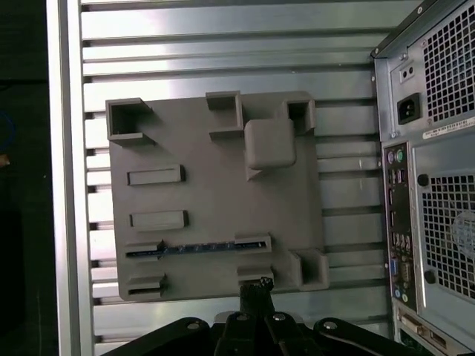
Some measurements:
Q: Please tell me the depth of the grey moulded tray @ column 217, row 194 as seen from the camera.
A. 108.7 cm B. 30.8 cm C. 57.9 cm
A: B.
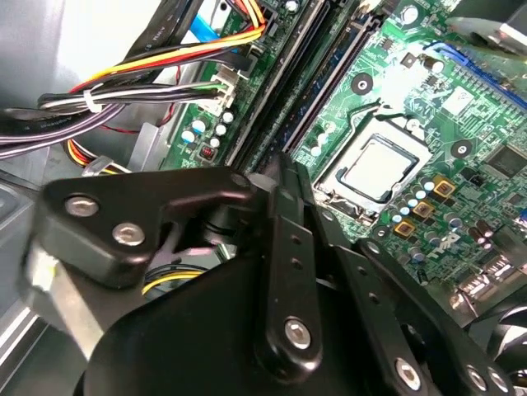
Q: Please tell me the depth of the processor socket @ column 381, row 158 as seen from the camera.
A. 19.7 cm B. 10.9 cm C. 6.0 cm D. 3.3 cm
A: A.
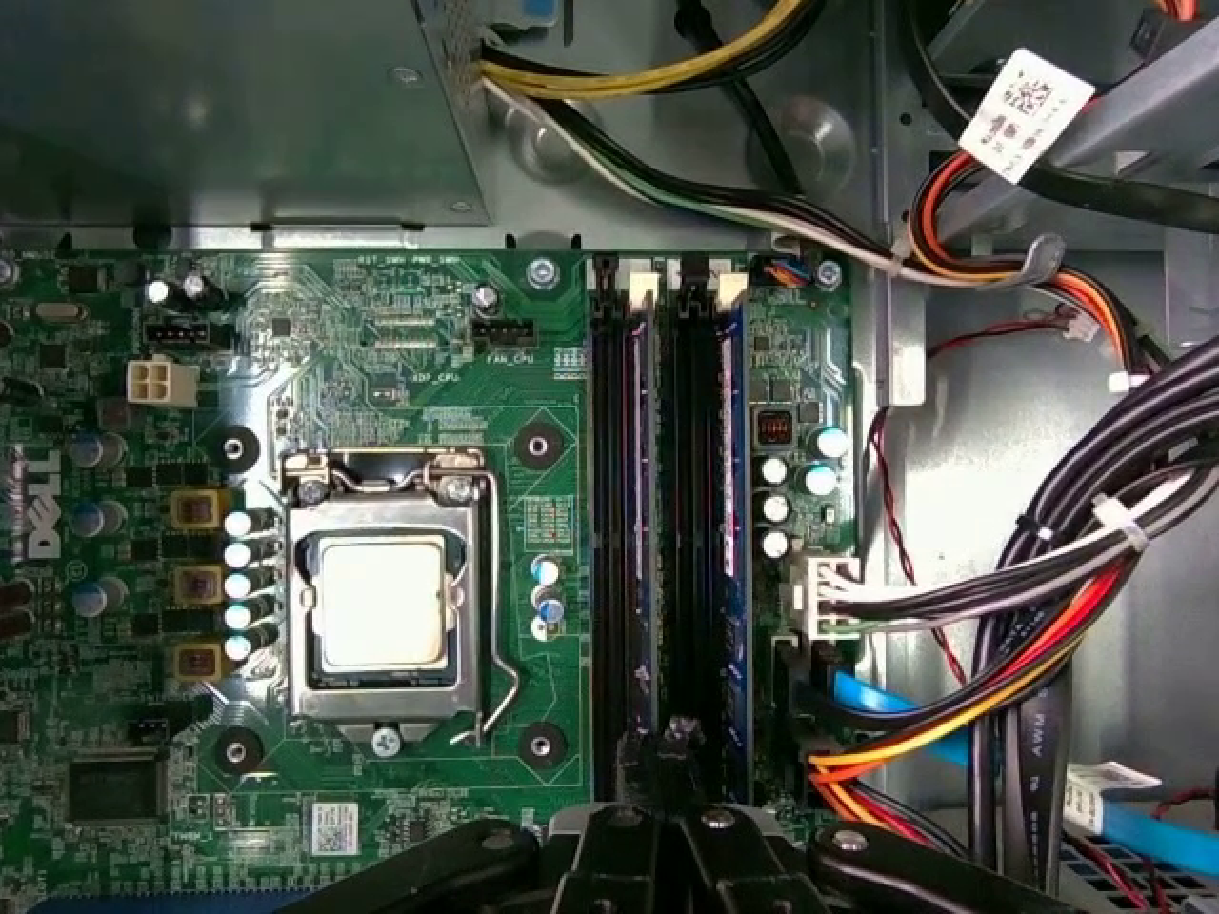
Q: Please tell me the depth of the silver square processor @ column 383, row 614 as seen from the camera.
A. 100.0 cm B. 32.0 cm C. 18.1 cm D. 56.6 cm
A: C.
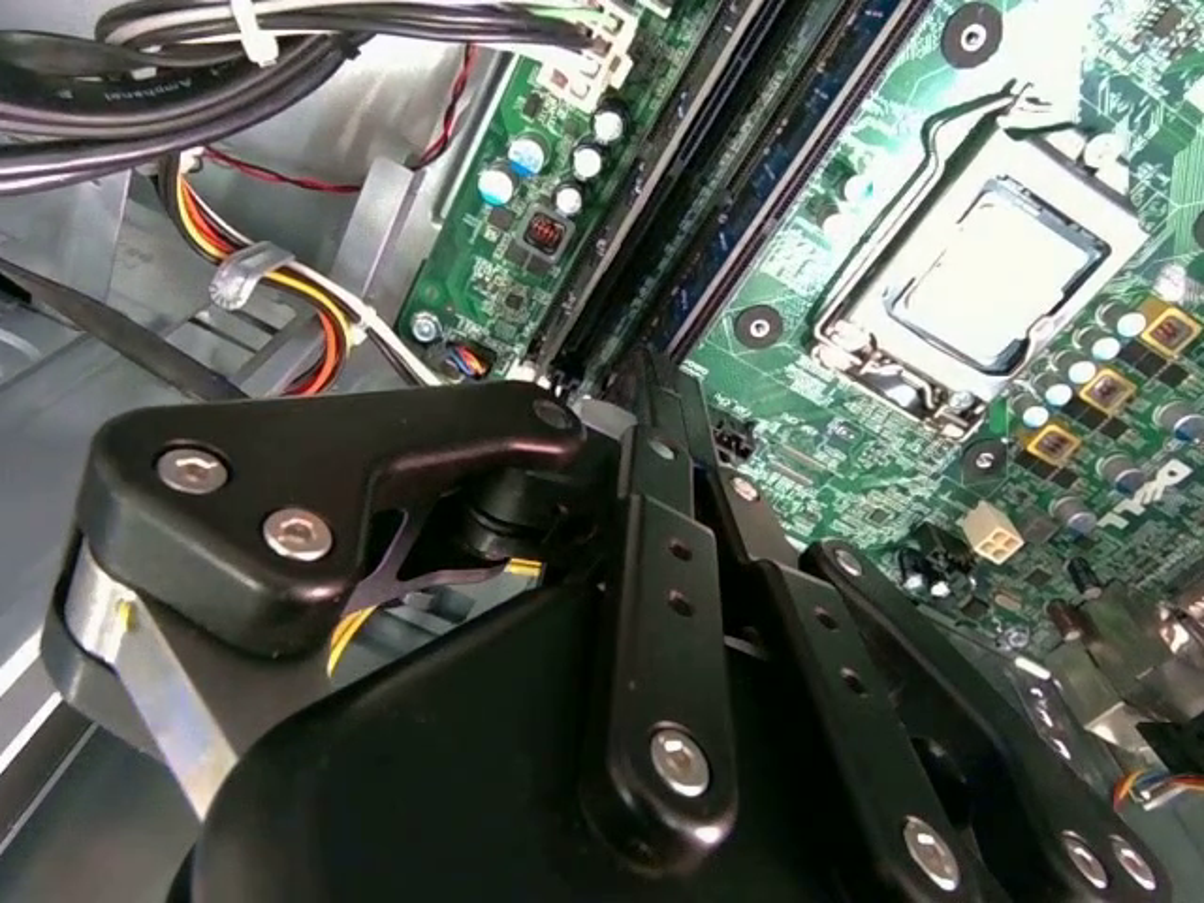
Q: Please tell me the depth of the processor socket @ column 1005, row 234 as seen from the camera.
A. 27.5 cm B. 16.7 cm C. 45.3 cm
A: B.
